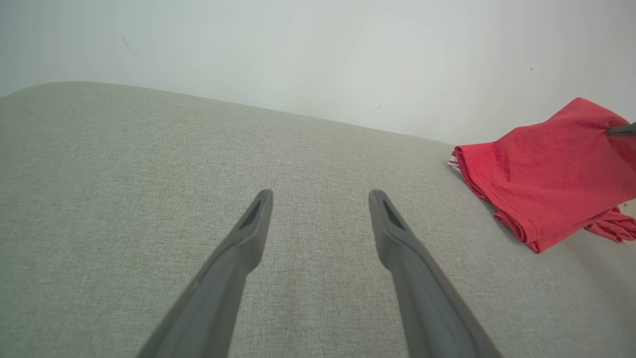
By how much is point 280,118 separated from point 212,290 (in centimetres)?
34.1

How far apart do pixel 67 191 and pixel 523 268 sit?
1.436 ft

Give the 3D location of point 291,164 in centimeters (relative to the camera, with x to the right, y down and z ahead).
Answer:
(-2.7, -0.8, 27.9)

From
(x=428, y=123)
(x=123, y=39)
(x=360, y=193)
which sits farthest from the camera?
(x=428, y=123)

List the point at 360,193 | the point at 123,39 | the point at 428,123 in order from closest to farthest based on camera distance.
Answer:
the point at 360,193 < the point at 123,39 < the point at 428,123

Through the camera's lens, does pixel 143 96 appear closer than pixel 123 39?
Yes

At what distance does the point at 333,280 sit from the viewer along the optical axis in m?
0.186

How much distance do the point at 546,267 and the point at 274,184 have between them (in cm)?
32.0

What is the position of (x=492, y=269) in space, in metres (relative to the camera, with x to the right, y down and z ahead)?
(0.178, 0.099, 0.237)

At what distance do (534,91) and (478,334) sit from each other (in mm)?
867

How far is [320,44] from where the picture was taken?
514 mm

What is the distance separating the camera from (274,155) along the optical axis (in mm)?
287

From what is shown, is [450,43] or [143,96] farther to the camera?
[450,43]

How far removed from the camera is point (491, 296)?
21.4 cm

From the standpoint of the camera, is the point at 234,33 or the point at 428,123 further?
the point at 428,123

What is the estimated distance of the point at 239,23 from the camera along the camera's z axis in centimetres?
47.2

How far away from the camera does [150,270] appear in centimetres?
16.0

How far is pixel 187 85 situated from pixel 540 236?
2.144 feet

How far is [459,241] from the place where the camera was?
0.252m

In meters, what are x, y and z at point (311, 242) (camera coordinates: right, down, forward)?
(-0.003, 0.060, 0.205)

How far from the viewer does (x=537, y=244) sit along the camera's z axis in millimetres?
275

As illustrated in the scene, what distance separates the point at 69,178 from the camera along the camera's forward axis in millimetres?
197

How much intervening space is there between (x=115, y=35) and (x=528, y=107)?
3.386 feet
